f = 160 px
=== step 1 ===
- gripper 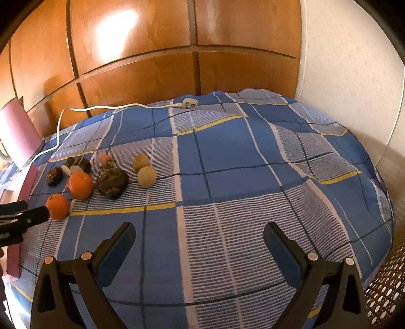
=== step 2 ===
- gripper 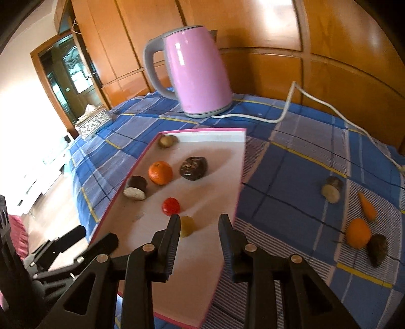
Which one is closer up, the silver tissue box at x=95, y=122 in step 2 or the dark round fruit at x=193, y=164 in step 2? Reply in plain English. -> The dark round fruit is nearer.
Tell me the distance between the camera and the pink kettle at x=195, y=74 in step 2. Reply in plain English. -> The pink kettle at x=195, y=74 in step 2 sits about 29.6 centimetres away.
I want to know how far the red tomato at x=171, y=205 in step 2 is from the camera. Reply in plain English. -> I'd say 19.7 centimetres.
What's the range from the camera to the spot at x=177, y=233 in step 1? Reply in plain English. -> It's 14.8 centimetres away.
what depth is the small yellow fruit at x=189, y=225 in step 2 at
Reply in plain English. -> Around 18.4 centimetres.
